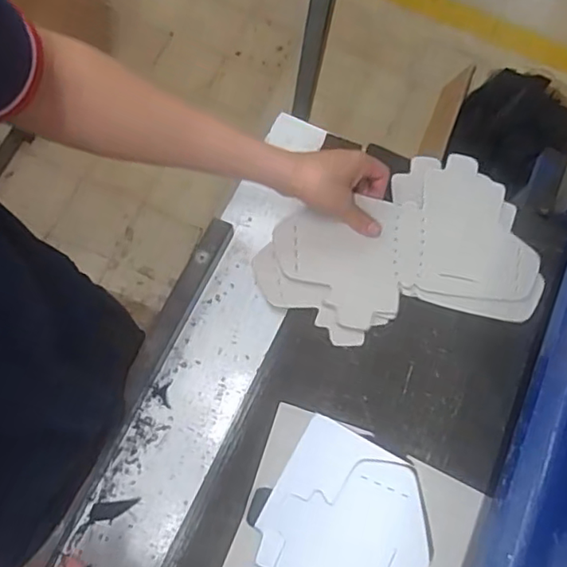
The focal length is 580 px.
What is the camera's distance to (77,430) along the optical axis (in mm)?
430

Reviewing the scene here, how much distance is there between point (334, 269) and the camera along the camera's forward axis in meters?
0.63

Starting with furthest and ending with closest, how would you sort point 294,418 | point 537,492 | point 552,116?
point 552,116 → point 294,418 → point 537,492

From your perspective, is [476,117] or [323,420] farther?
[476,117]

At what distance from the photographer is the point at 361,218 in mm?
630

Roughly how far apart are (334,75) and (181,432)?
1.64m

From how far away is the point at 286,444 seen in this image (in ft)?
1.89

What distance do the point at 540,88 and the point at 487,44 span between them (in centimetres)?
60.1

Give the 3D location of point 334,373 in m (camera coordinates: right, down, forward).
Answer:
(0.054, 0.095, 0.603)

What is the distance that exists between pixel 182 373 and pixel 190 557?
0.18 meters

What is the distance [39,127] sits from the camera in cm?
46.8

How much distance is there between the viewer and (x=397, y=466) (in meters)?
0.57

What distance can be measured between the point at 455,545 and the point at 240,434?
0.23 m

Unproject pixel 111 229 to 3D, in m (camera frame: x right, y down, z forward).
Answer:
(-0.510, -0.160, 1.708)

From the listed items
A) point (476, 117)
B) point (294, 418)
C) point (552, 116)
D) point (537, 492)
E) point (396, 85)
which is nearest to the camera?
point (537, 492)

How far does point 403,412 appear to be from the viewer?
59.6 cm

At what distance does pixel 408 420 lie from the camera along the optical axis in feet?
1.94

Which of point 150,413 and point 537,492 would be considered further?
point 150,413

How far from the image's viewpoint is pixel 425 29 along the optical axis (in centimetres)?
202.5

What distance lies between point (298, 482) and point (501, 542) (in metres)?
0.19

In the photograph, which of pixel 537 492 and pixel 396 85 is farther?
pixel 396 85

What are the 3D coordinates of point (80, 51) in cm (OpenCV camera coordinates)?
(-16.2, -18.5, 45.9)

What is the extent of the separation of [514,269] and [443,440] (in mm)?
210
